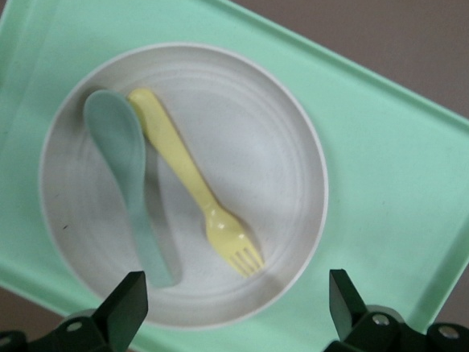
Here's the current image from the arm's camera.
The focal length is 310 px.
<question>Which would be closer to the fingertips, the fork or the tray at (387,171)?</question>
<answer>the fork</answer>
<question>Figure out whether the grey-green spoon lies left or right of the hand.</question>
<answer>left</answer>
<question>I need the distance between the fingertips and the plate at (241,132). A rough figure will do. Write numbers in words.</question>
<answer>four inches</answer>
<question>How far forward, along the gripper's axis, is the grey-green spoon from the tips of the jaws? A rough figure will do. Write numbers in words.</question>
<answer>two inches</answer>
